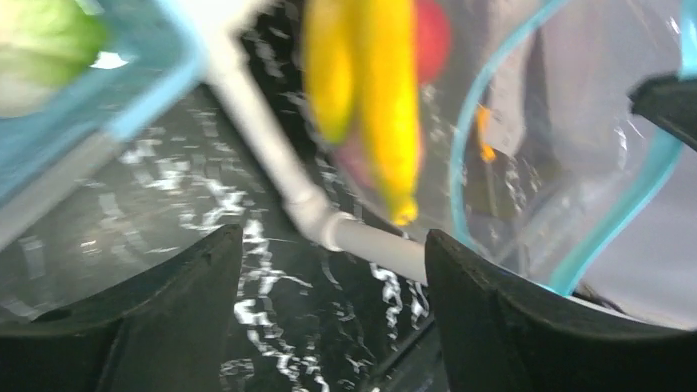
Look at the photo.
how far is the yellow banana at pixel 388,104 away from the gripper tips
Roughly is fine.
Approx. 12 cm.
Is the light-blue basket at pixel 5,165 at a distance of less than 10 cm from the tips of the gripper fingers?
No.
